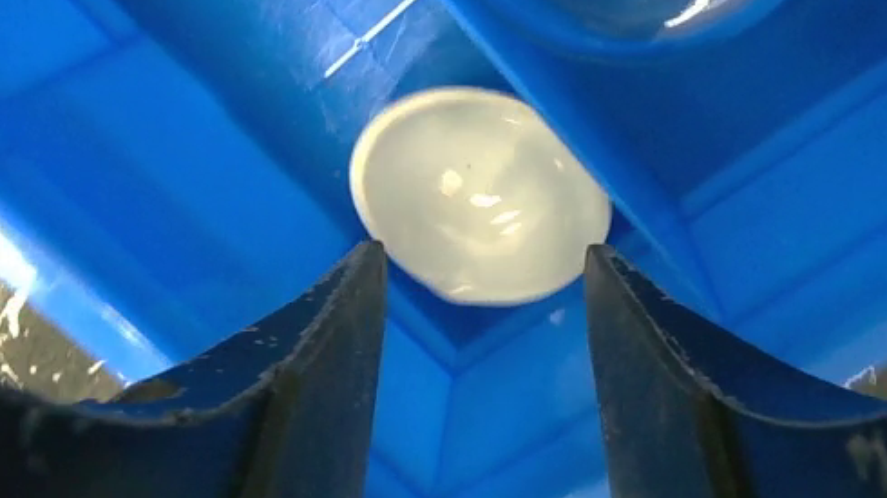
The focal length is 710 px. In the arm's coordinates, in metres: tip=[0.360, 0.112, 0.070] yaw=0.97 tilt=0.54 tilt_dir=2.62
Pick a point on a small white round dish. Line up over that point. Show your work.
Small white round dish: pixel (482, 207)
Spot straight below the gripper: (490, 203)
Gap right in the image ≈ -0.002 m
Gap up in the image ≈ -0.002 m
Image right, in the arm's axes = (cos(yaw), sin(yaw)) = (cos(0.97), sin(0.97)) = (0.565, 0.825)
Image up, in the arm's axes = (-sin(yaw), cos(yaw)) = (-0.825, 0.565)
Move = gap right · image right + gap up · image up = -0.002 · (0.565, 0.825) + (-0.002) · (-0.825, 0.565) = (0.001, -0.003) m
New position = tip + move = (0.360, 0.112) + (0.001, -0.003) = (0.361, 0.109) m
Distance to move = √(0.001² + (-0.003)²) = 0.003 m
Lined up already (within 0.02 m)? 0.003 < 0.02, so yes
